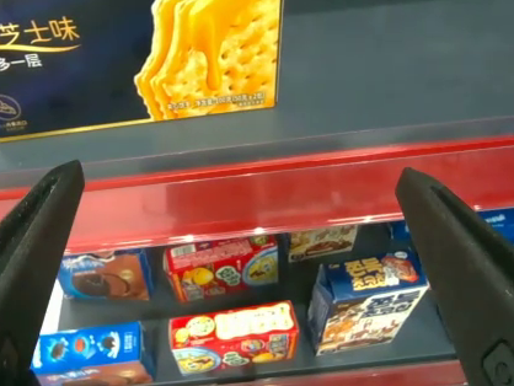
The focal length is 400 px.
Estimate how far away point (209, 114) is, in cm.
22.5
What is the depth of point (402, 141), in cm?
21.3
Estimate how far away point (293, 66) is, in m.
0.248
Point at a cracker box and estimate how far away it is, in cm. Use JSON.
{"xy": [230, 338], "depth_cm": 45.6}
